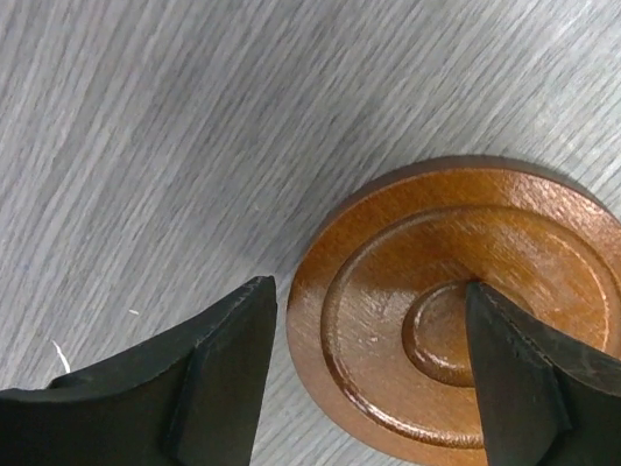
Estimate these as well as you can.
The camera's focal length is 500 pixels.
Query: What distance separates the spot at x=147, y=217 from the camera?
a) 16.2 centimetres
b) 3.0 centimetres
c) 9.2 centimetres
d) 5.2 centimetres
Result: a
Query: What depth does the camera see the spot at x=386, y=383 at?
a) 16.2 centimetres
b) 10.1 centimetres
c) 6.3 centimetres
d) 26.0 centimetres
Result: a
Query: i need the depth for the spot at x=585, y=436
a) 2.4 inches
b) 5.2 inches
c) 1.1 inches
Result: a
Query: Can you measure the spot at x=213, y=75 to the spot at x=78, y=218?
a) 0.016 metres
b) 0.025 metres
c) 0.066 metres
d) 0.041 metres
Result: c
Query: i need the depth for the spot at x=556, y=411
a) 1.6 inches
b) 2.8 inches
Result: b
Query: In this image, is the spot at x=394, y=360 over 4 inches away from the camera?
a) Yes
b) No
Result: a
